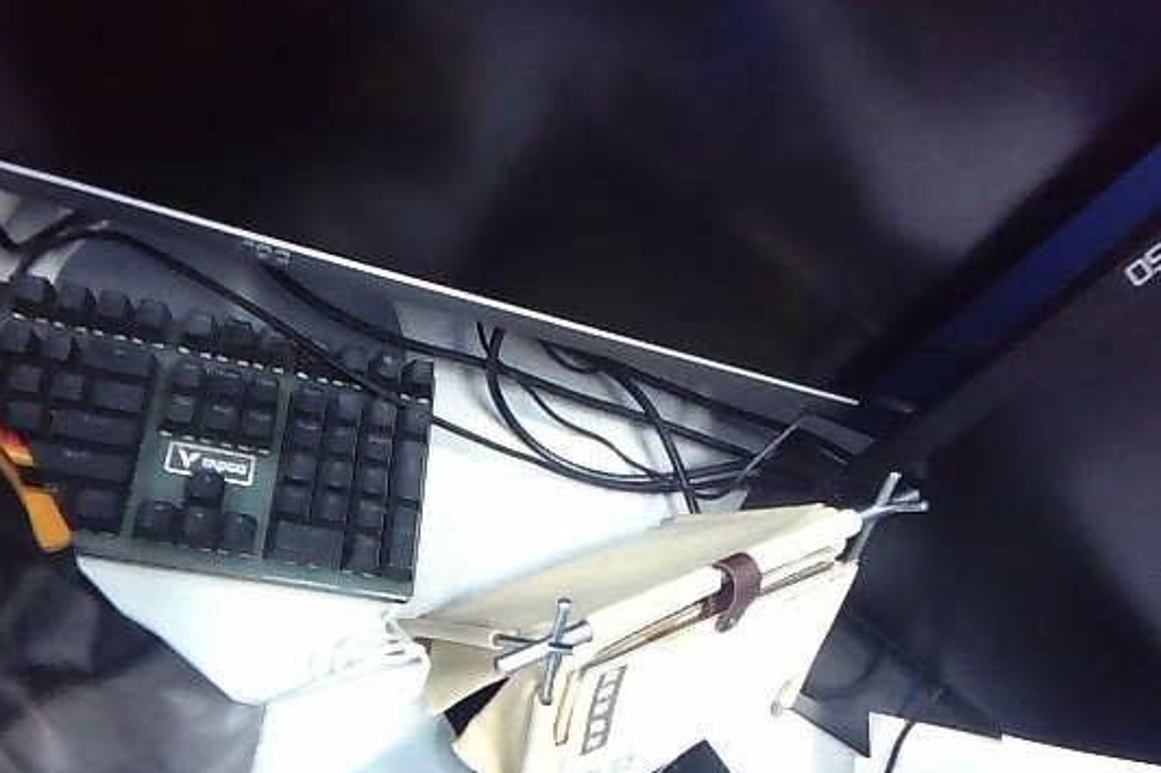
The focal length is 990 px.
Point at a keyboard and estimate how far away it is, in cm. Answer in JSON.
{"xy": [194, 445], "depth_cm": 50.4}
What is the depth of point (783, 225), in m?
0.418
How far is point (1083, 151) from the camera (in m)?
0.374
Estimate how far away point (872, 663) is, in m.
0.612
